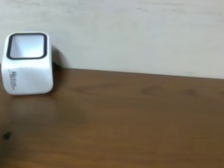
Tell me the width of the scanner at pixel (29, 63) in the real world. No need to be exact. Roughly 9 cm.
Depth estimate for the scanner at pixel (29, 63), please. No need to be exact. 48 cm, roughly.
